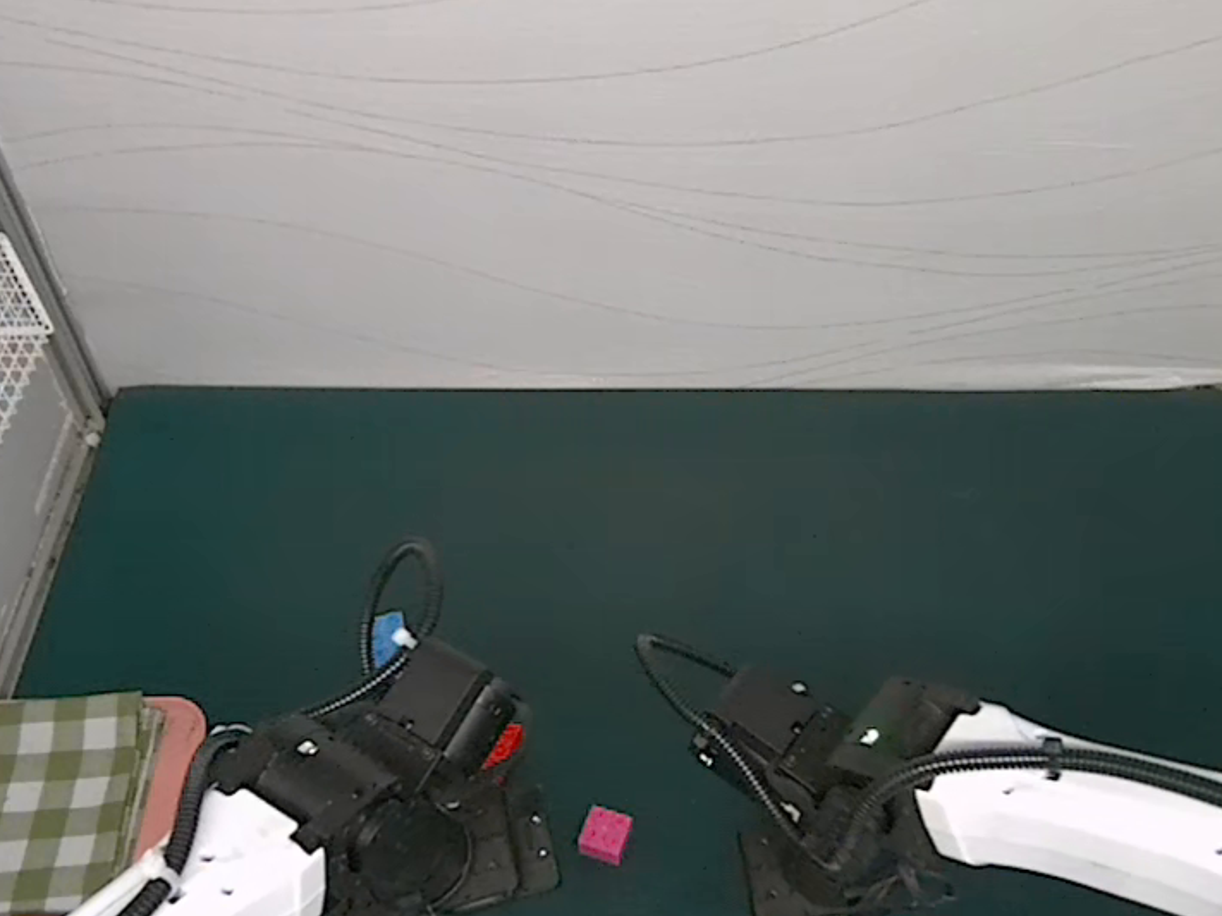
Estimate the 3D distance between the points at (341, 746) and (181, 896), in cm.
10.7
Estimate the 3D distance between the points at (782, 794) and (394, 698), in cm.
20.9
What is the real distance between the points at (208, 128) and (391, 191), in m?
0.15
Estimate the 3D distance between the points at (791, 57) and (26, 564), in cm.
81.8
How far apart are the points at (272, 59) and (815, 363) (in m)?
0.56
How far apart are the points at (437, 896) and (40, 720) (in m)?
0.46
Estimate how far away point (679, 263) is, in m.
1.16
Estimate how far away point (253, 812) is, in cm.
55.0
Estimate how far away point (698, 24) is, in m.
0.96
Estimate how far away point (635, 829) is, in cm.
93.8
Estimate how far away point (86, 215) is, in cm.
109.2
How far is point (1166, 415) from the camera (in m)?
1.26
